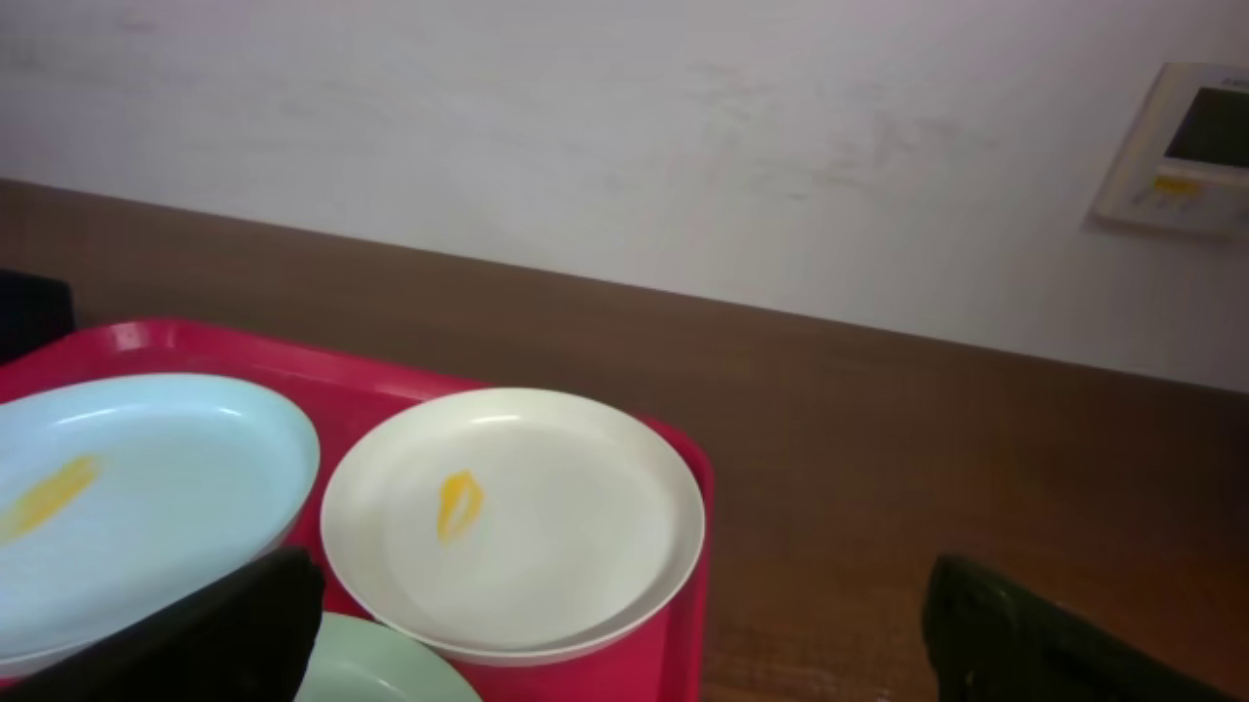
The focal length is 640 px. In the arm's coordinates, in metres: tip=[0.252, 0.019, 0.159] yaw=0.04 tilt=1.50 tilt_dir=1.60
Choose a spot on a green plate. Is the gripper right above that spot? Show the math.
Green plate: at (371, 665)
Where the gripper would land: below the picture
Gap right in the picture: about -0.077 m
Gap up in the picture: about 0.087 m
Picture right, in the arm's axes = (cos(yaw), sin(yaw)) = (cos(0.04), sin(0.04)) = (0.999, 0.040)
Picture up, in the arm's axes = (-sin(yaw), cos(yaw)) = (-0.040, 0.999)
Move = gap right * picture right + gap up * picture up = -0.077 * (0.999, 0.040) + 0.087 * (-0.040, 0.999) = (-0.080, 0.084) m
New position = tip + move = (0.252, 0.019) + (-0.080, 0.084) = (0.172, 0.103) m
Distance to move = sqrt((-0.080)^2 + 0.084^2) = 0.116 m
Lined up (within 0.02 m)? 0.116 >= 0.02, so no
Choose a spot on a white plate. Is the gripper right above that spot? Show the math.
White plate: at (518, 593)
Where the gripper would land: below the picture
Gap right in the picture: about -0.027 m
Gap up in the picture: about 0.134 m
Picture right, in the arm's axes = (cos(yaw), sin(yaw)) = (cos(0.04), sin(0.04)) = (0.999, 0.040)
Picture up, in the arm's axes = (-sin(yaw), cos(yaw)) = (-0.040, 0.999)
Move = gap right * picture right + gap up * picture up = -0.027 * (0.999, 0.040) + 0.134 * (-0.040, 0.999) = (-0.032, 0.133) m
New position = tip + move = (0.252, 0.019) + (-0.032, 0.133) = (0.220, 0.152) m
Distance to move = sqrt((-0.032)^2 + 0.133^2) = 0.137 m
Lined up (within 0.02 m)? 0.137 >= 0.02, so no
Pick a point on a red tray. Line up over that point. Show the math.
Red tray: at (344, 389)
Where the gripper would land: below the picture
Gap right in the picture: about -0.161 m
Gap up in the picture: about 0.283 m
Picture right, in the arm's axes = (cos(yaw), sin(yaw)) = (cos(0.04), sin(0.04)) = (0.999, 0.040)
Picture up, in the arm's axes = (-sin(yaw), cos(yaw)) = (-0.040, 0.999)
Move = gap right * picture right + gap up * picture up = -0.161 * (0.999, 0.040) + 0.283 * (-0.040, 0.999) = (-0.172, 0.276) m
New position = tip + move = (0.252, 0.019) + (-0.172, 0.276) = (0.080, 0.295) m
Distance to move = sqrt((-0.172)^2 + 0.276^2) = 0.325 m
Lined up already (within 0.02 m)? 0.325 >= 0.02, so no
